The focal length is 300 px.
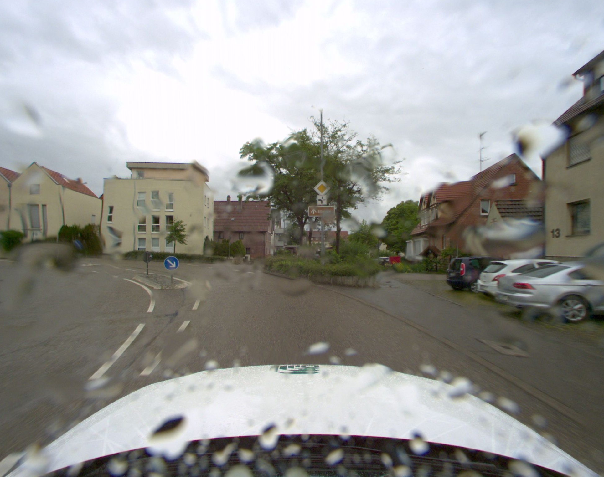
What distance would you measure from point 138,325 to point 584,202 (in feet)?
54.6

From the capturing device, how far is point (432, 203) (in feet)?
109

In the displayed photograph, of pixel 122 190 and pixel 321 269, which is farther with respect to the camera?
pixel 122 190

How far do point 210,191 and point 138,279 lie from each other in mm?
30247

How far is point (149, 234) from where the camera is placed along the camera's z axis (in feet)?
120

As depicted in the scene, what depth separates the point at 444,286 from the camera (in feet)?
52.8

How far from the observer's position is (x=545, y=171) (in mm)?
14770

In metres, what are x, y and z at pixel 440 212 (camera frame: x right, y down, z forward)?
(13.68, -2.51, 30.90)

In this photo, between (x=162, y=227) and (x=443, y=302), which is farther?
(x=162, y=227)

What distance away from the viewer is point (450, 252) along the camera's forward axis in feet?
86.5

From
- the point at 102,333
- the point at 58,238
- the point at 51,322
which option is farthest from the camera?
the point at 58,238

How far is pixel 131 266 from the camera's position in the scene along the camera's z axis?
39.4 feet

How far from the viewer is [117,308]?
25.9ft

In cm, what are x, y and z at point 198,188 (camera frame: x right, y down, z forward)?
(-1307, -614, 3762)

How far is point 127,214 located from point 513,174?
4101cm

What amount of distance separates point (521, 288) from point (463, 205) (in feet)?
73.3

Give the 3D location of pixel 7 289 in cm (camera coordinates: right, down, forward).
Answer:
(-1233, 211, 1214)

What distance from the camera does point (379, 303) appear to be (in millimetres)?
8408

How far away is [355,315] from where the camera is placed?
6.95m

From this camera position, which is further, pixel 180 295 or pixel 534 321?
pixel 180 295

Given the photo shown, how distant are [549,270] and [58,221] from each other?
1771 inches

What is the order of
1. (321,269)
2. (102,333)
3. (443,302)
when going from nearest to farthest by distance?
1. (102,333)
2. (443,302)
3. (321,269)

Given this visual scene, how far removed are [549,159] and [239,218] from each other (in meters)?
43.4
